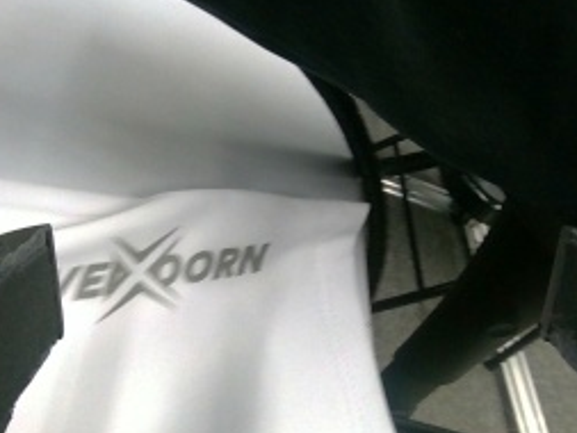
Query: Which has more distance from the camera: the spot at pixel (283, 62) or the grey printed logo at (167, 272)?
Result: the spot at pixel (283, 62)
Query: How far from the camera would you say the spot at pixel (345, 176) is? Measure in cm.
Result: 21.6 cm
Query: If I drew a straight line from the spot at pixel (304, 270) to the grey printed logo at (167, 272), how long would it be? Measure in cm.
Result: 4.9 cm
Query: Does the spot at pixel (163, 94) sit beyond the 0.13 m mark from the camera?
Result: yes
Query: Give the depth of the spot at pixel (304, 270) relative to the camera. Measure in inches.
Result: 6.9 in
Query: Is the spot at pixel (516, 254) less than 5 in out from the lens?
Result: no
